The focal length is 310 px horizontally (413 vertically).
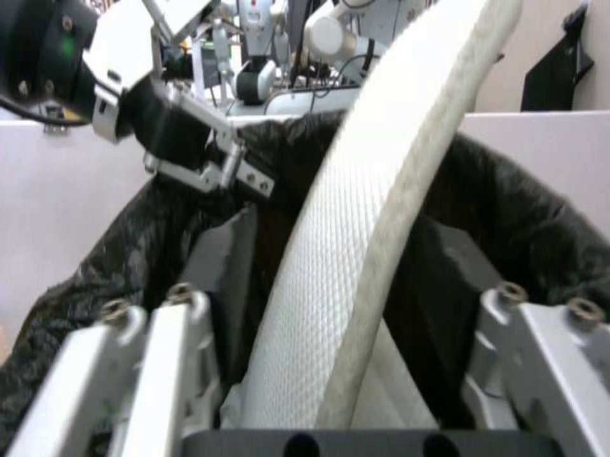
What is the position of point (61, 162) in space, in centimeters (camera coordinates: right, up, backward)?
(-43.8, 9.0, -55.3)

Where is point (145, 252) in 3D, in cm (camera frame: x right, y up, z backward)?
(-10.9, -1.2, -21.1)

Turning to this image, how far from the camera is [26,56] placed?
173 millimetres

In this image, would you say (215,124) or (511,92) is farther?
(511,92)

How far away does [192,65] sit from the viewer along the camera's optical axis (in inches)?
103.73

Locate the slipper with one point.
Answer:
(355, 209)

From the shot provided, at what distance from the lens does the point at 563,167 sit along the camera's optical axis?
673 millimetres

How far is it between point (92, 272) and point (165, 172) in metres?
0.066

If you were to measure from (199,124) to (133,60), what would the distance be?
0.158 feet

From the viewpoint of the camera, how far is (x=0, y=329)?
63.3 centimetres

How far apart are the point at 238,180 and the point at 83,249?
523 mm

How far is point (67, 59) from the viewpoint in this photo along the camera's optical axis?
0.596ft

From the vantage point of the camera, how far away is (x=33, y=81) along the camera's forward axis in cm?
17.9

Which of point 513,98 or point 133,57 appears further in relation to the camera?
point 513,98

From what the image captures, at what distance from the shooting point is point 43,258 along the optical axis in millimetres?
597

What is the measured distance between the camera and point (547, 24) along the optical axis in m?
1.313

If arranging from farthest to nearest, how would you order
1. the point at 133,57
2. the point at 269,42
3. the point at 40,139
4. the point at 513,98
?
the point at 269,42 → the point at 513,98 → the point at 40,139 → the point at 133,57

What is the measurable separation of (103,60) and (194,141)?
0.207ft
